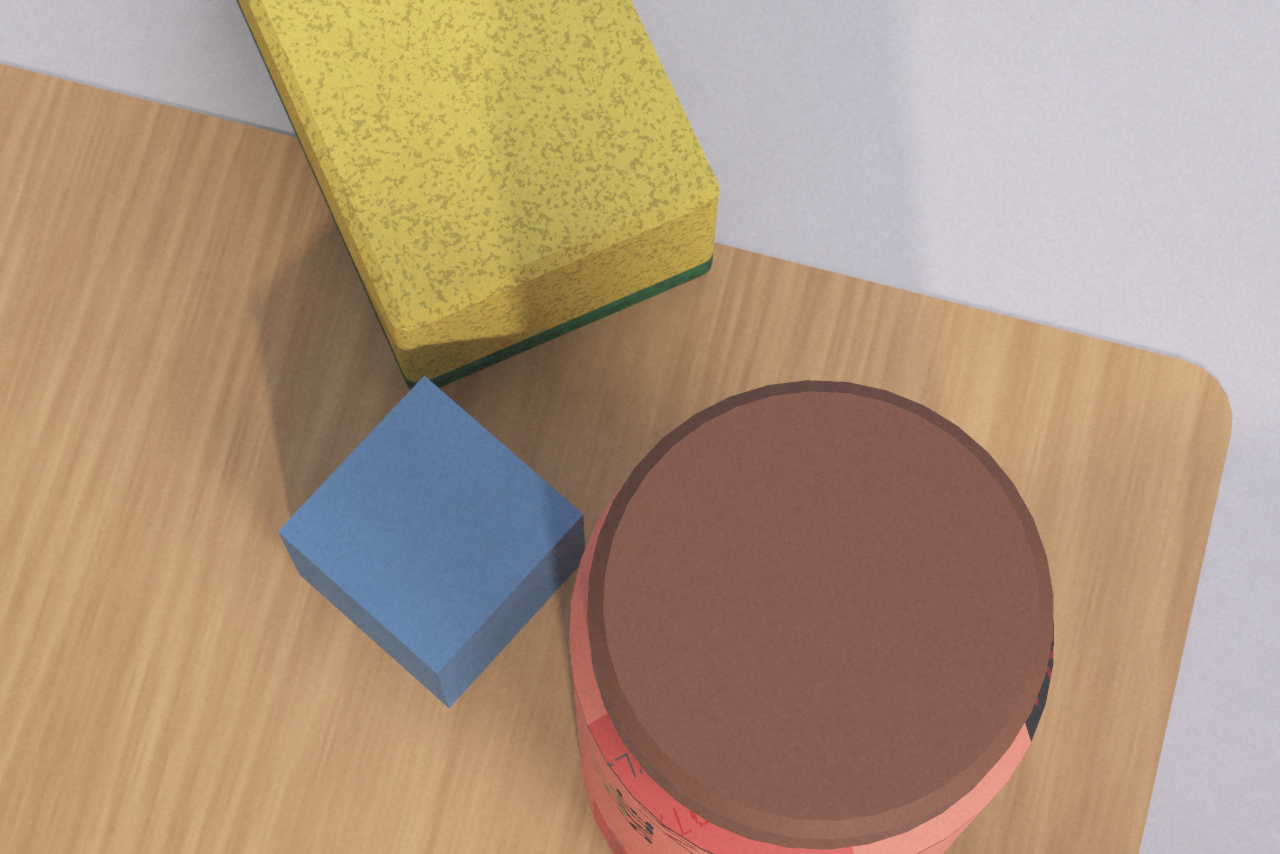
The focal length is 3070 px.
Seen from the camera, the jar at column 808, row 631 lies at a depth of 38 cm.
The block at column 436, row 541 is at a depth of 47 cm.
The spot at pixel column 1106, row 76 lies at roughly 53 cm from the camera.
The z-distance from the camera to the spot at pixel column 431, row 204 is 48 cm.
